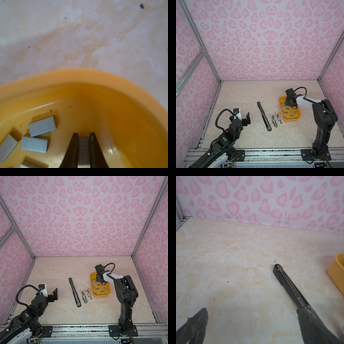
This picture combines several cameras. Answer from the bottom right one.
(1) Could you estimate how far the long black stapler located at (288, 280) is from the camera, in millimetres?
Solution: 282
(2) On which side, left or right, of the fingers is the long black stapler located at (288, 280)?
Solution: right
